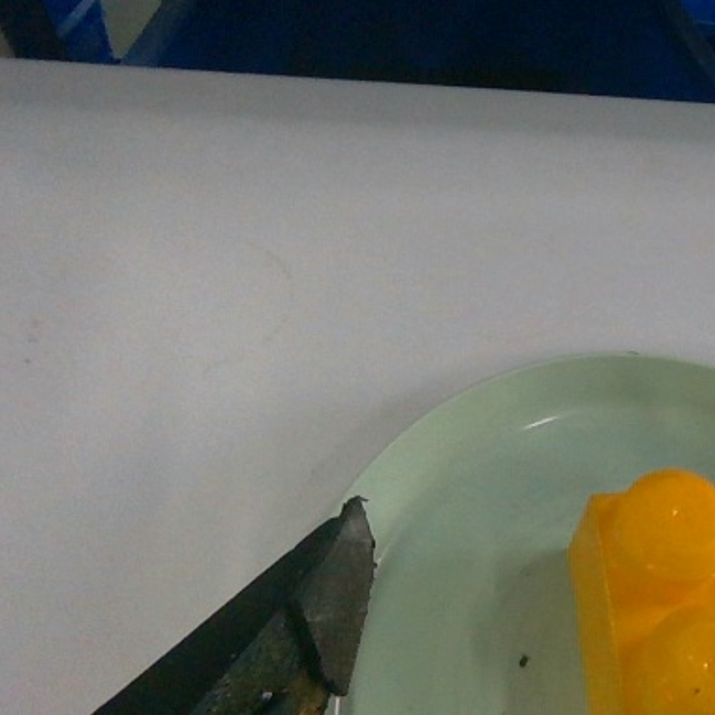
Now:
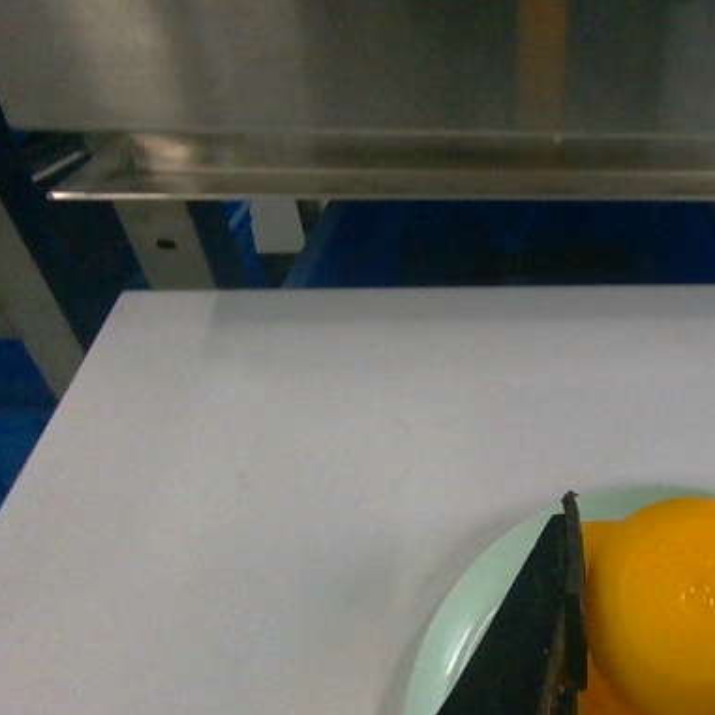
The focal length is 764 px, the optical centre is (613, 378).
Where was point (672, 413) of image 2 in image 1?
[639, 261]
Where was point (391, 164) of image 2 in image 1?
out of view
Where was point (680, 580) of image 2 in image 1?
moved
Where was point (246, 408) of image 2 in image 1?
[44, 226]
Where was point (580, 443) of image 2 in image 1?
[521, 295]
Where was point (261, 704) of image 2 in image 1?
[59, 656]
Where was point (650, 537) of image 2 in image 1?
moved
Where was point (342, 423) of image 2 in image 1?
[189, 254]
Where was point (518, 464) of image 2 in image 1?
[439, 319]
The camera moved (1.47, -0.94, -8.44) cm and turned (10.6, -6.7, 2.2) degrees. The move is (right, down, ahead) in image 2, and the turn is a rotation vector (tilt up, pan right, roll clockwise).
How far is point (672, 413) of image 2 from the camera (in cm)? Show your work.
Match in image 1: (639, 261)
Lens distortion: small
Corrected for the turn = (639, 261) rotated by (-10.6, 6.7, -2.2) degrees = (727, 400)
Disparity in x = 727 − 672 = 55 px
Pixels from centre = 727 − 613 = 114 px
Depth = (focal length × move right − pixels from centre × move ahead) / disparity = (764 × 1.47 − 114 × (-8.44)) / 55 = (1123.08 − (-962.16)) / 55 = 2085.24 / 55 = 37.9 cm
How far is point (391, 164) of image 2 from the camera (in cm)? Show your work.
Match in image 1: out of view, so can't triangulate
Estimated depth ≈ 36.3 cm
